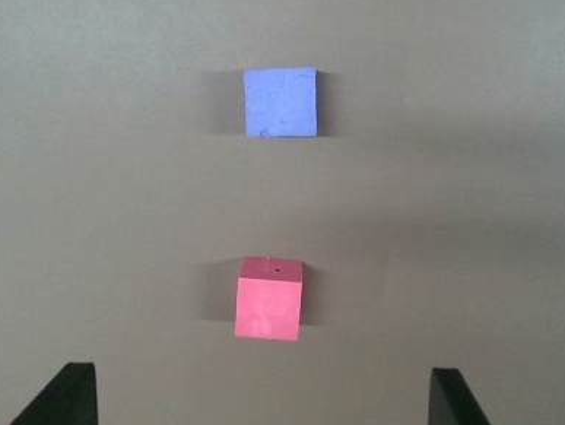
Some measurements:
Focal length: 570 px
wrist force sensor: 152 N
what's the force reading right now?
152 N
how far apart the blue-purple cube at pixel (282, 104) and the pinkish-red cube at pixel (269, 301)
I get 18.3 cm.
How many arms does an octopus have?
An octopus has eight arms.
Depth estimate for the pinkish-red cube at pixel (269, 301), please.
The depth is 53.3 cm.
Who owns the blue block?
I can't tell who owns it from a photo.
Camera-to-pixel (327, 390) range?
61.9 cm or so.
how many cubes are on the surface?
Two
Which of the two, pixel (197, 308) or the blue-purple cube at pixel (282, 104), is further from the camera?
Pixel (197, 308), it's more distant.
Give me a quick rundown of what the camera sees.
A blue-purple cube and a pinkish-red cube sit on a plain grey-brown surface, with the blue one higher in the frame. Both cast soft shadows to their sides. Two dark gripper fingers poke in at the bottom corners.
